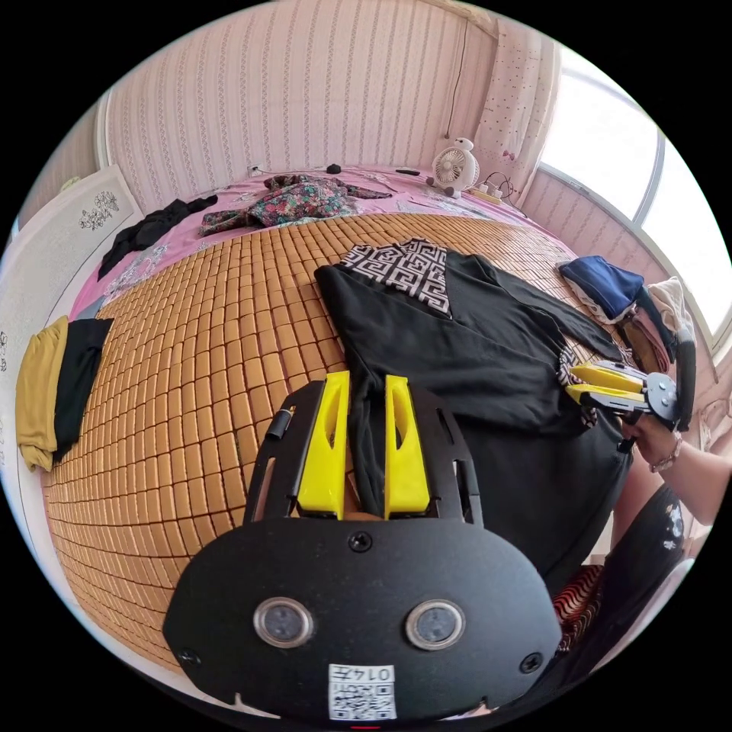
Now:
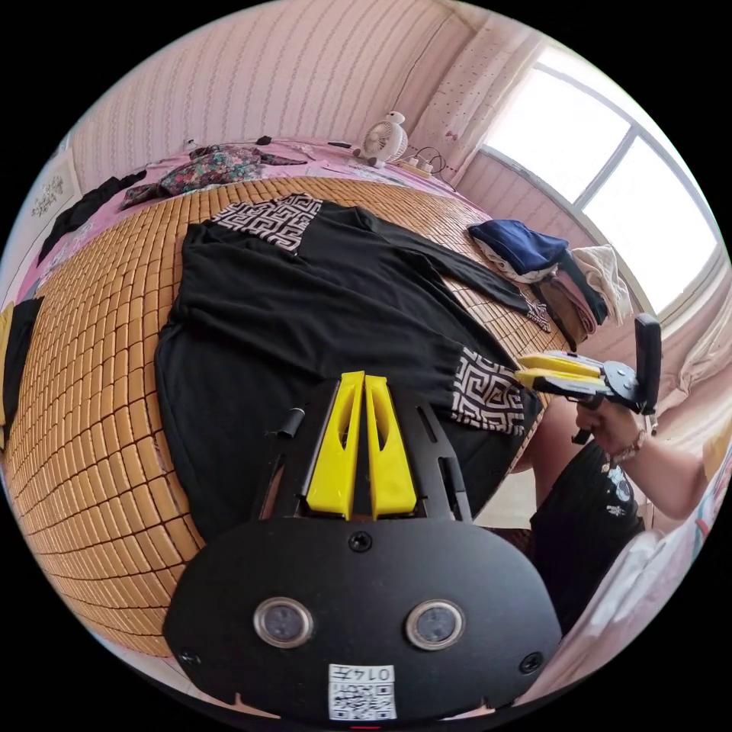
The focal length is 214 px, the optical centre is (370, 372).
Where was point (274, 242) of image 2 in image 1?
[427, 302]
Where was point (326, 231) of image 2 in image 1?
[462, 285]
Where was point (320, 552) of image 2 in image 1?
on the gripper
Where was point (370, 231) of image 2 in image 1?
[498, 285]
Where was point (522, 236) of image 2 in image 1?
[606, 274]
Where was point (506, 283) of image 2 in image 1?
[600, 329]
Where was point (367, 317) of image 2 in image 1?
[527, 390]
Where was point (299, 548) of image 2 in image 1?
on the gripper
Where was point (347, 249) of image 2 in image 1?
[487, 310]
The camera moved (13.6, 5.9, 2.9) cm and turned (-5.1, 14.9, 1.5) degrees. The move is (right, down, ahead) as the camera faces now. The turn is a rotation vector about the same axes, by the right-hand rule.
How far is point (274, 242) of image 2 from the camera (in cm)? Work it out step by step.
Same point in image 1: (427, 302)
Lens distortion: too large to triangulate
Depth by eye ≈ 25.4 cm
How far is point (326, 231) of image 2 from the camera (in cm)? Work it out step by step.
Same point in image 1: (462, 285)
Lens distortion: too large to triangulate
Depth by eye ≈ 30.6 cm
